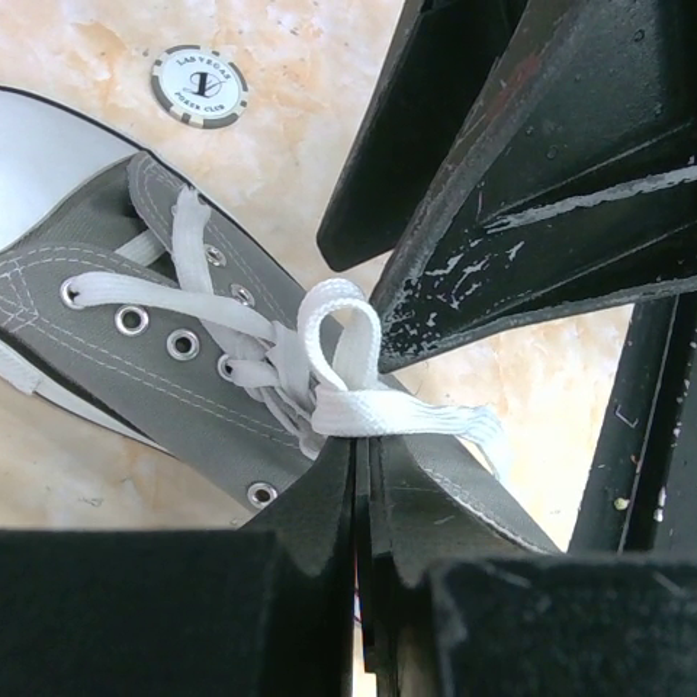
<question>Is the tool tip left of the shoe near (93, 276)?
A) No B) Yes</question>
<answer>A</answer>
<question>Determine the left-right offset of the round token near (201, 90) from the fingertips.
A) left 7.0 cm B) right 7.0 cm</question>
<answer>A</answer>
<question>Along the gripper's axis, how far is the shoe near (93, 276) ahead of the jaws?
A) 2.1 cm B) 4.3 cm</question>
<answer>B</answer>
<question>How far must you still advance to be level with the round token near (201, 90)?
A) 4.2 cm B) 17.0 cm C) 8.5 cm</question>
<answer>B</answer>
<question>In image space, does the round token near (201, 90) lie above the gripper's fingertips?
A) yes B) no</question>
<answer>A</answer>
